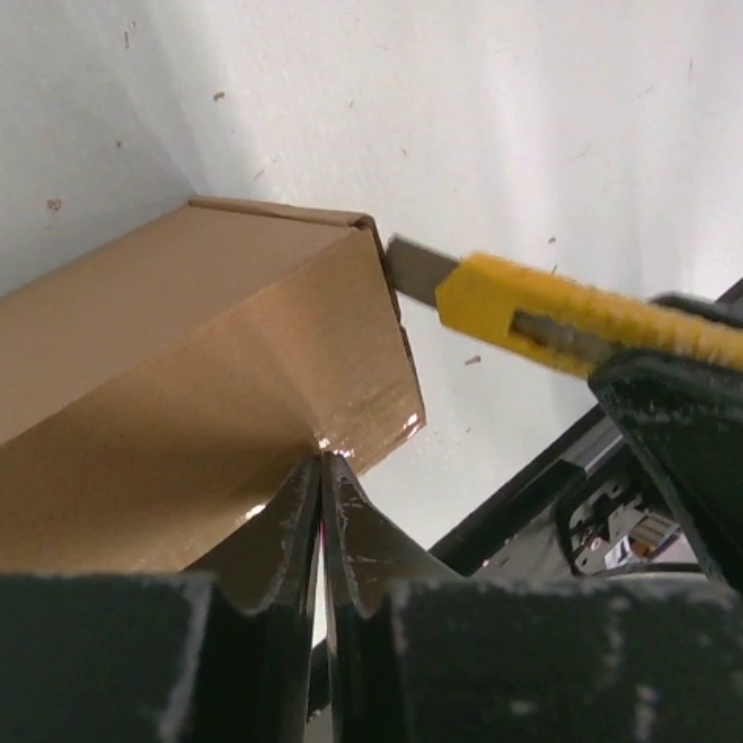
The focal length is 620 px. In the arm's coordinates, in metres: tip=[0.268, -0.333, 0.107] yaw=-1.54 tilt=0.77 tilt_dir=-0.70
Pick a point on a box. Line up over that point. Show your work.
Box: pixel (112, 415)
Spot straight below the gripper: (311, 451)
Error right in the picture ≈ -0.046 m
Error up in the picture ≈ 0.020 m
Picture right, in the arm's axes = (cos(yaw), sin(yaw)) = (cos(-1.54), sin(-1.54)) = (0.031, -1.000)
Picture up, in the arm's axes = (-sin(yaw), cos(yaw)) = (1.000, 0.031)
Move = error right · picture right + error up · picture up = -0.046 · (0.031, -1.000) + 0.020 · (1.000, 0.031) = (0.019, 0.047) m
Target = tip + move = (0.268, -0.333) + (0.019, 0.047) = (0.287, -0.286) m
Length of the move = √(0.019² + 0.047²) = 0.051 m
Lined up to begin with (within 0.02 m)? 0.051 ≥ 0.02, so no
